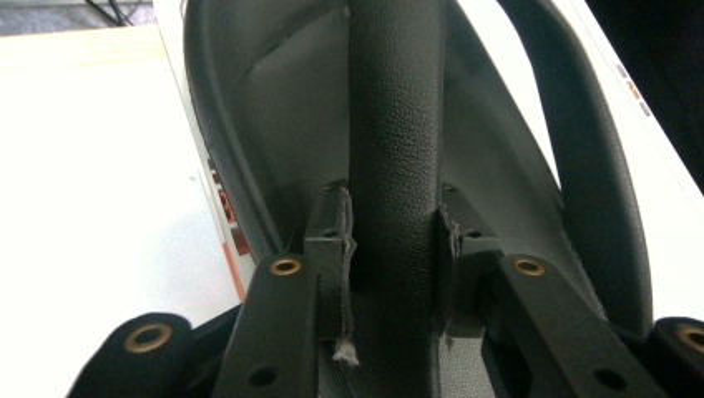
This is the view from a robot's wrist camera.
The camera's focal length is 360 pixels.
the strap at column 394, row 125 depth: 8.9 cm.
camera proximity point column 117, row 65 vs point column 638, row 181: Point column 117, row 65.
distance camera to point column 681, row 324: 6.2 cm.
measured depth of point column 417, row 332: 9.1 cm.
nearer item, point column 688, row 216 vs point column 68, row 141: Point column 68, row 141.
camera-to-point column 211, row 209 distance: 28.8 cm.
